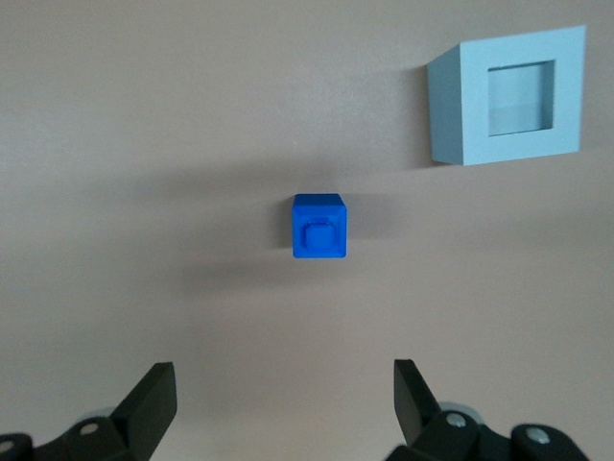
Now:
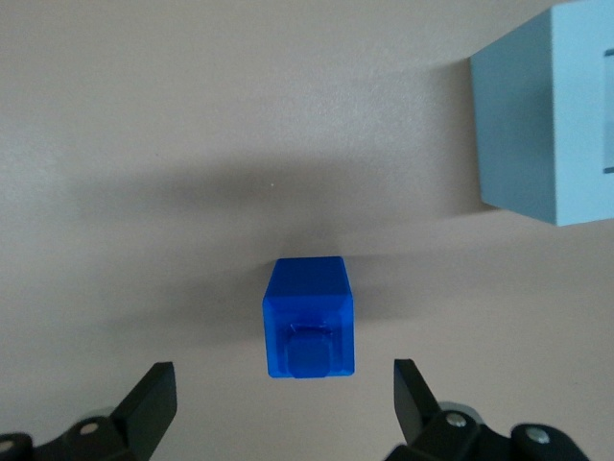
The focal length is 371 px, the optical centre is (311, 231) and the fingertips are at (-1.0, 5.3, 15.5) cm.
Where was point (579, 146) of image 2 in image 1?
[475, 121]
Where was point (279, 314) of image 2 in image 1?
[302, 217]
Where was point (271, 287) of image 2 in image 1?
[295, 203]
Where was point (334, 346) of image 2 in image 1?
[334, 236]
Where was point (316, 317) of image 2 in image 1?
[324, 218]
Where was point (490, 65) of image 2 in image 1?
[436, 71]
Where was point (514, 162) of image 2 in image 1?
[446, 131]
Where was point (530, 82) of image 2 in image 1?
[452, 83]
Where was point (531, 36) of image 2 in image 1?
[452, 57]
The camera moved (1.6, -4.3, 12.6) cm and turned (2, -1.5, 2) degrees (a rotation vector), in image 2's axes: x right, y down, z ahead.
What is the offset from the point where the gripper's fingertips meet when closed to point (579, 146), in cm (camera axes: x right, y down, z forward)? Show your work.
Match in image 1: (475, 121)
Lens distortion: small
Without the rotation = (475, 121) rotated by (-2, 1.5, -2) degrees = (481, 128)
Shift in x = 481 - 579 = -98 px
Pixels from centre = 481 - 311 = 170 px
Depth = (focal length * move right - pixels from centre * move ahead) / shift = (371 * 1.6 - 170 * 12.6) / (-98) = (593.6 - 2142) / (-98) = -1548.4 / (-98) = 15.8 cm
Right of the camera ≈ 11.6 cm
Down from the camera ≈ -3.7 cm
From the fingertips = (right, down, depth) - fingertips = (11.6, -3.7, 15.8) - (-1.0, 5.3, 15.5) = (12.6, -9.0, 0.3) cm
Is that point where the fingertips would close? no
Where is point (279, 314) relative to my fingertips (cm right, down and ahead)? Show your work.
Match in image 1: (302, 217)
Lens distortion: small
Without the rotation = (302, 217) rotated by (-2, 1.5, -2) degrees = (311, 230)
Shift in y = 230 - 314 = -84 px
Pixels from centre = 230 - 231 = -1 px
Depth = (focal length * move down - pixels from centre * move ahead) / shift = (371 * (-4.3) - (-1) * 12.6) / (-84) = (-1595.3 - (-12.6)) / (-84) = -1582.7 / (-84) = 18.8 cm
Right of the camera = (x - centre x) * depth / focal length = (279 - 311) * 18.8 / 371 = -1.6 cm
Down from the camera = (y - centre y) * depth / focal length = (314 - 231) * 18.8 / 371 = 4.2 cm
From the fingertips = (right, down, depth) - fingertips = (-1.6, 4.2, 18.8) - (-1.0, 5.3, 15.5) = (-0.6, -1.1, 3.3) cm
Is that point where the fingertips would close? no
